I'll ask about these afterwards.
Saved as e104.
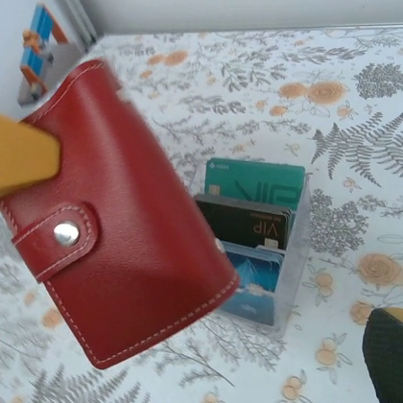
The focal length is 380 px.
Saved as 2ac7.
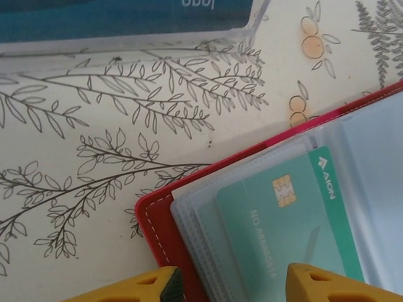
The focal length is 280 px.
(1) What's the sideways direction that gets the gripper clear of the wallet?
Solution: left
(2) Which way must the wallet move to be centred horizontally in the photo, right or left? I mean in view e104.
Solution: right
